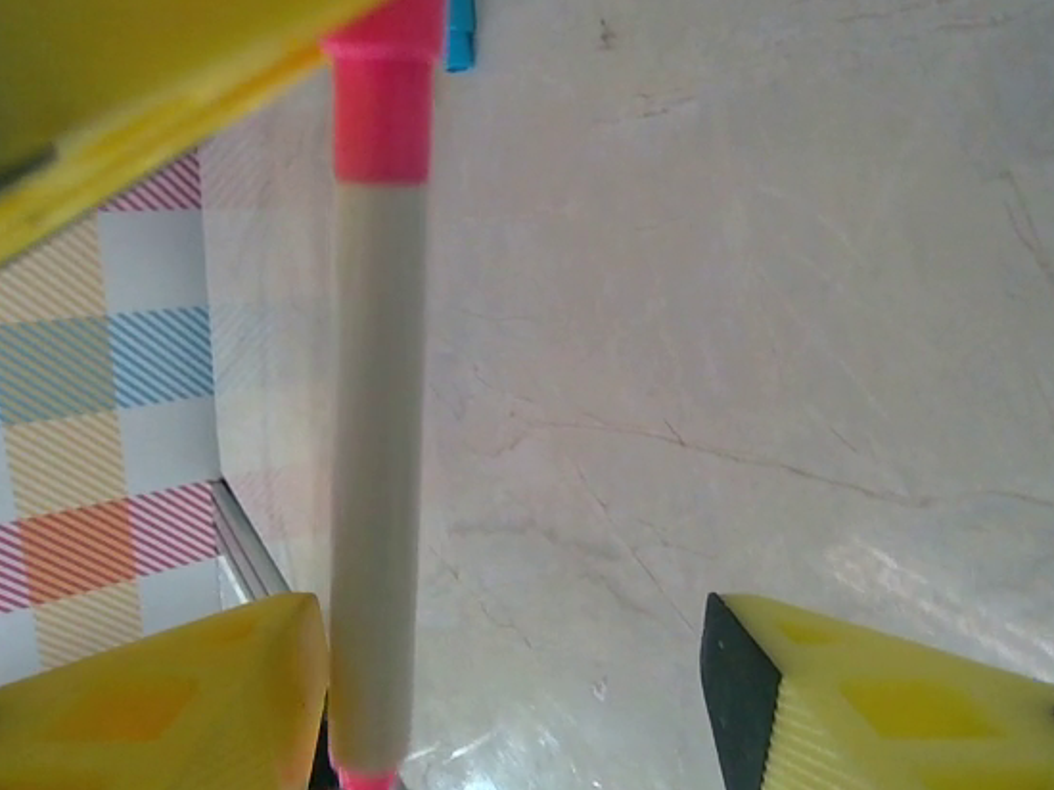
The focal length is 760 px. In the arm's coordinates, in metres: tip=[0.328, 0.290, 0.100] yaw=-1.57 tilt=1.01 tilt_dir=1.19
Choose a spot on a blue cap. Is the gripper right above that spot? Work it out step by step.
Blue cap: at (462, 18)
Where the gripper would land: (514, 631)
Offset right in the image ≈ -0.141 m
Offset up in the image ≈ 0.119 m
Image right, in the arm's axes = (cos(yaw), sin(yaw)) = (cos(-1.57), sin(-1.57)) = (0.001, -1.000)
Image up, in the arm's axes = (-sin(yaw), cos(yaw)) = (1.000, 0.001)
Move = offset right × image right + offset up × image up = -0.141 × (0.001, -1.000) + 0.119 × (1.000, 0.001) = (0.119, 0.141) m
New position = tip + move = (0.328, 0.290) + (0.119, 0.141) = (0.447, 0.431) m
Distance to move = √(0.119² + 0.141²) = 0.185 m
Lined up (within 0.02 m)? 0.185 ≥ 0.02, so no
